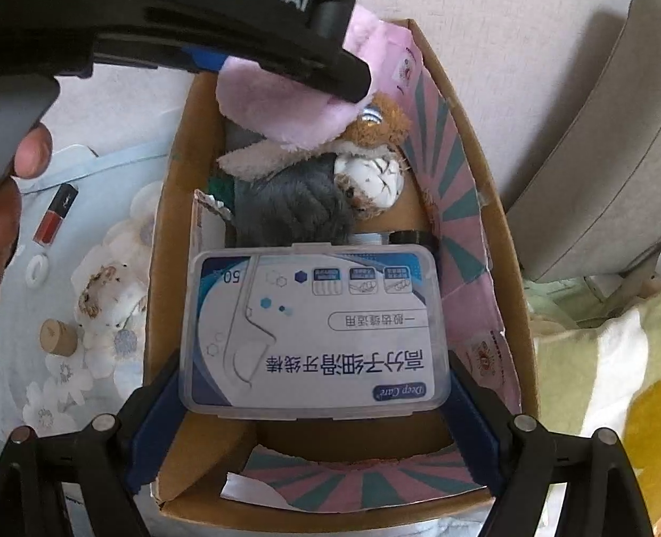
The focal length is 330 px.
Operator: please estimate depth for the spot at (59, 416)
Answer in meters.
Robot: Roughly 0.21 meters
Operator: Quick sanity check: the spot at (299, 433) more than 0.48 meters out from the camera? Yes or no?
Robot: No
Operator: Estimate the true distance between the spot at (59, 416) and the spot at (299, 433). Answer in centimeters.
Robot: Roughly 25 centimeters
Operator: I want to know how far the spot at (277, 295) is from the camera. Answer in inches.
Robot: Roughly 4 inches
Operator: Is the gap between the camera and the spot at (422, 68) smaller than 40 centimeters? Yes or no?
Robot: Yes
